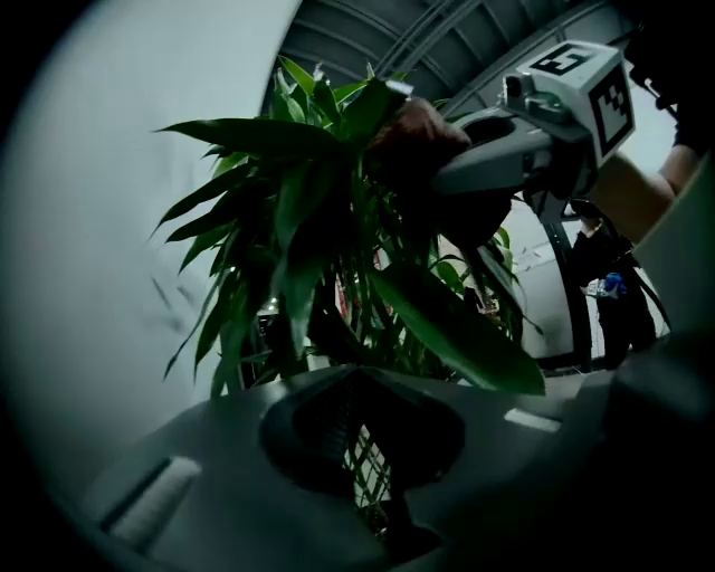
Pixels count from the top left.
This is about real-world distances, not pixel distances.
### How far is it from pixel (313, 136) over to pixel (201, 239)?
Approximately 20.9 cm.

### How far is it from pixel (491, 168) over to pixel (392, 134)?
Approximately 7.0 cm.

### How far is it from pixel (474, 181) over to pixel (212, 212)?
Approximately 27.8 cm.

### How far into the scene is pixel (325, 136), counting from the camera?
Approximately 15.1 cm.

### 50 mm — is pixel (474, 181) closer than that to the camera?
Nope.

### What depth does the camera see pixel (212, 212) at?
Approximately 16.7 cm.

